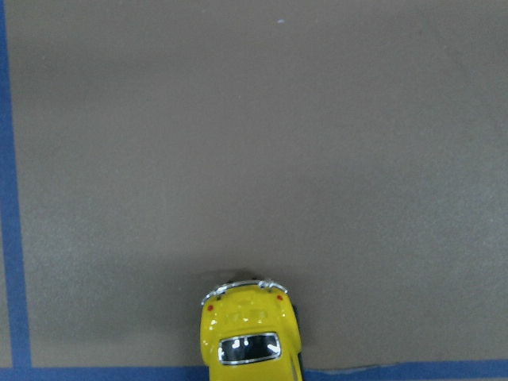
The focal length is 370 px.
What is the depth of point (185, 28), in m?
0.19
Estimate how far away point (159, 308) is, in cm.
19.1
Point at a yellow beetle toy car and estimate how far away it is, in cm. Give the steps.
Position in the image: (251, 341)
Endpoints: (200, 330), (298, 330)
Size in pixels = 298 - 200 = 98 px
Physical size ≈ 4.5 cm
Distance from the camera = focal length · physical size / size in pixels = 370 · 4.5 / 98 = 17.0 cm
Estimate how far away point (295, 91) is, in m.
0.19
